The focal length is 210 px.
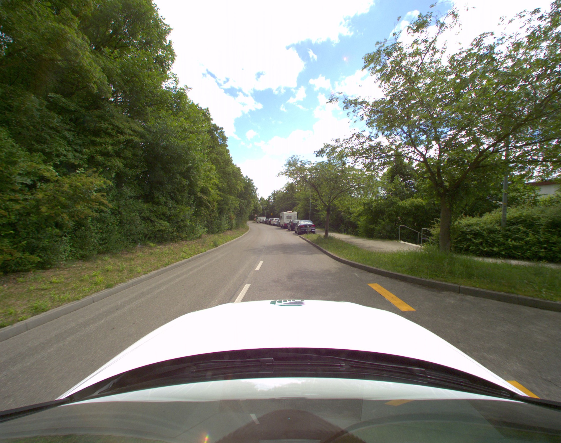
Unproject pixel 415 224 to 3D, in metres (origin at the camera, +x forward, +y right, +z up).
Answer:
(15.33, 9.56, -0.33)

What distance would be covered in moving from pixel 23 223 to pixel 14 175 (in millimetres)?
1088

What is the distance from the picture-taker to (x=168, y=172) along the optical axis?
30.1 ft

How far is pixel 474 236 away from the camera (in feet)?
27.2

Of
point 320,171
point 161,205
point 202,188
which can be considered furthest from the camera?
point 202,188

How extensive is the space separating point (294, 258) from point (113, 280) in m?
5.61

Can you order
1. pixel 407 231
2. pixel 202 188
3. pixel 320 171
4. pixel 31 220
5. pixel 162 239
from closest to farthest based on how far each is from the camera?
pixel 31 220 < pixel 162 239 < pixel 320 171 < pixel 202 188 < pixel 407 231

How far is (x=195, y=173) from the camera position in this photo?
38.7ft

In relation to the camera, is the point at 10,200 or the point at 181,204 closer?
the point at 10,200

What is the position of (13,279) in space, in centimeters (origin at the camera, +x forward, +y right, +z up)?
(444, -574, -124)

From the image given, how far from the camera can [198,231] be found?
13.8 m

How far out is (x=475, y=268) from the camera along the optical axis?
4.78 metres

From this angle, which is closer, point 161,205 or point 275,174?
point 161,205

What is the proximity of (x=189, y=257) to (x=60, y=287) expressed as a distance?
13.0ft

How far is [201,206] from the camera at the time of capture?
48.3 feet

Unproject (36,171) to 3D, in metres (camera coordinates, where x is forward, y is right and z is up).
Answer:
(4.59, -5.41, 1.06)

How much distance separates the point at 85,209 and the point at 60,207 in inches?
18.5

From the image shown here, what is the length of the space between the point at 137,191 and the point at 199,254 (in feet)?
11.8

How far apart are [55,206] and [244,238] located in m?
14.1

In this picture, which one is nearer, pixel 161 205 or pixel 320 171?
pixel 161 205

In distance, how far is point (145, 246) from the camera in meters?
9.17

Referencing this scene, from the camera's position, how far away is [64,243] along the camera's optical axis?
18.7ft

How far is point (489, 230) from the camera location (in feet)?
26.4
